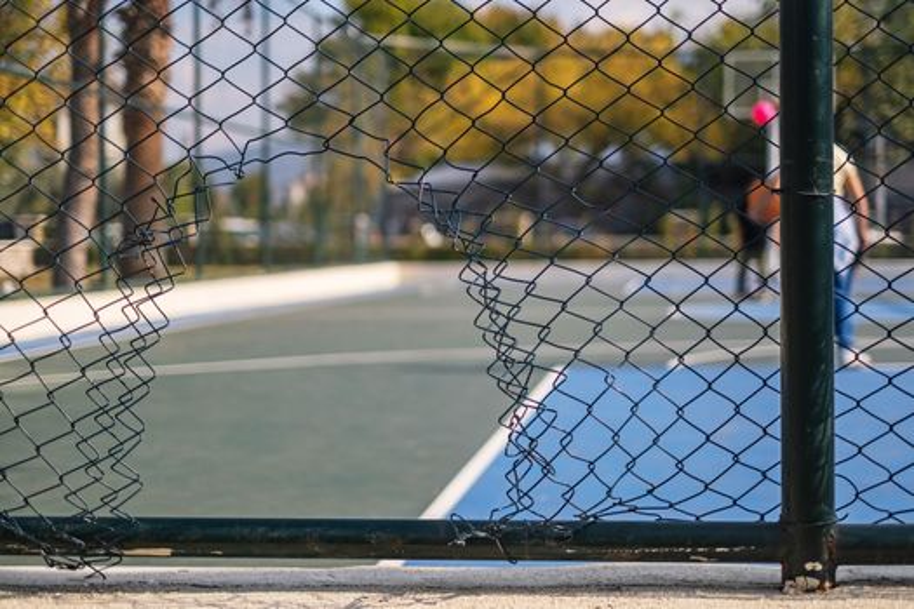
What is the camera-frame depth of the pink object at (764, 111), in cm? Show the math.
Opposite edges: (750, 112), (778, 112)
Physical span across the line of sight ≈ 24.0 cm
Span in the image = 778 - 750 = 28 px
Focal length ≈ 1220 px
Depth = focal length * physical span / span in the image = 1220 * 24.0 / 28 = 1045.7 cm
